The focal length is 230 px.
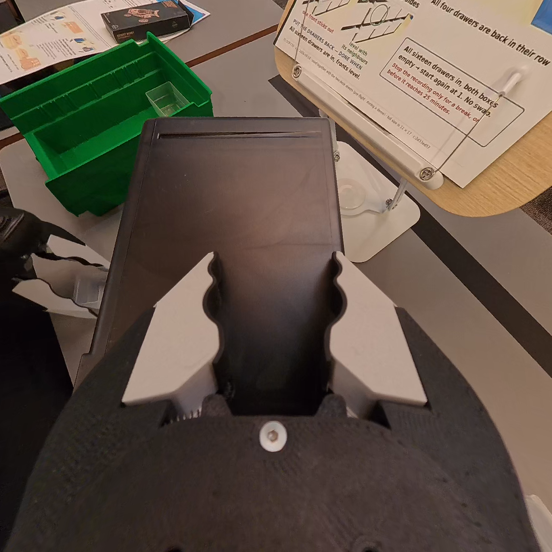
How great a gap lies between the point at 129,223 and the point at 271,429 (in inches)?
6.62

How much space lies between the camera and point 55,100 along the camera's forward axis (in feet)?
1.342

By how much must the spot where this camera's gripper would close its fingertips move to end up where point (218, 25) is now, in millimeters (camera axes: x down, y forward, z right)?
(-625, 438, -147)

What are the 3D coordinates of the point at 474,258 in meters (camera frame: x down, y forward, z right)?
(-0.029, 0.379, 0.326)

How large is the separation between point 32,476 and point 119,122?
63.7cm

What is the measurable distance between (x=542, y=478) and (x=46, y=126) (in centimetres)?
92.2

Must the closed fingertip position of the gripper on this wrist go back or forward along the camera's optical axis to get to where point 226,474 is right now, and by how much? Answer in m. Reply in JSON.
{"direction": "back", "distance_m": 0.109}

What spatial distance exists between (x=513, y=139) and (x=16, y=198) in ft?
2.391

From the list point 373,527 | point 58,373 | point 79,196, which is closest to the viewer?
point 373,527

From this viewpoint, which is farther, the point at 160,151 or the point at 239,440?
the point at 160,151

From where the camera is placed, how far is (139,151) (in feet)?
0.604

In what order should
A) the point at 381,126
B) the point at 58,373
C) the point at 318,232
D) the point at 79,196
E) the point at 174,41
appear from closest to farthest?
the point at 318,232 → the point at 381,126 → the point at 58,373 → the point at 79,196 → the point at 174,41

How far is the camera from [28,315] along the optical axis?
36.8 cm

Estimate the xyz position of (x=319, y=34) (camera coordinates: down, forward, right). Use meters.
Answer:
(-0.273, 0.262, 0.049)

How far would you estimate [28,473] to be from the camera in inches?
11.89

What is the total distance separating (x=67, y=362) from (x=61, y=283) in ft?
0.425

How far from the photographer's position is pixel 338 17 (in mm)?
249

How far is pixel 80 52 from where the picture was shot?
50.8 cm

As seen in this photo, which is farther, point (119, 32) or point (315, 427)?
point (119, 32)

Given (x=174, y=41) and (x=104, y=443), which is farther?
(x=174, y=41)

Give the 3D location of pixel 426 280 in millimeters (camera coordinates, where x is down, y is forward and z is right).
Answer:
(7, 369, 240)

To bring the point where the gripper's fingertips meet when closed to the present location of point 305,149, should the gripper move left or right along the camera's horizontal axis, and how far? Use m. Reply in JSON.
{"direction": "right", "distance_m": 0.022}

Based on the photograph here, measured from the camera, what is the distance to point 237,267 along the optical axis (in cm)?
15.1

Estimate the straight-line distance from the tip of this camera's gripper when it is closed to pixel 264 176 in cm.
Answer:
6.3

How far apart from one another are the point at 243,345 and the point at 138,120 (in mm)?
581

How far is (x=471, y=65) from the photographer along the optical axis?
0.201m

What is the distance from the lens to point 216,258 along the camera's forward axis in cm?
12.3
